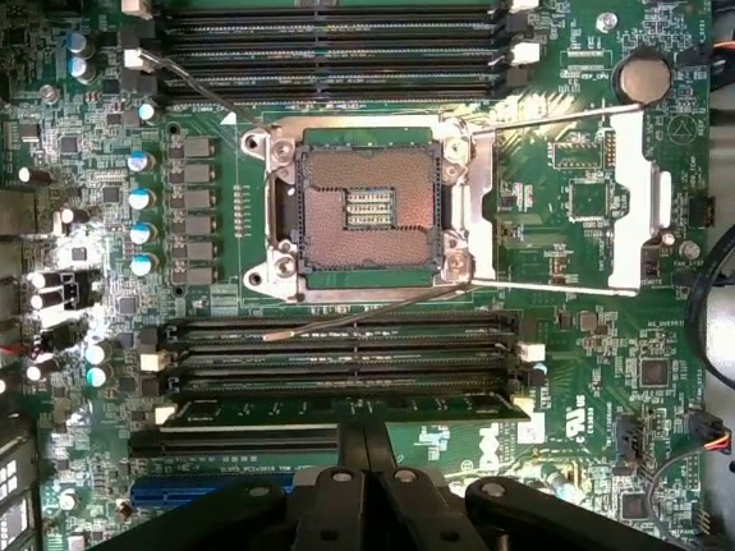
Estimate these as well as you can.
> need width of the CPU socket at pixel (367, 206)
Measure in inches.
3.4
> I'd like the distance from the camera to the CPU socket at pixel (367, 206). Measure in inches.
8.2
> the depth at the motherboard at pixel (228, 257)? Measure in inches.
8.2
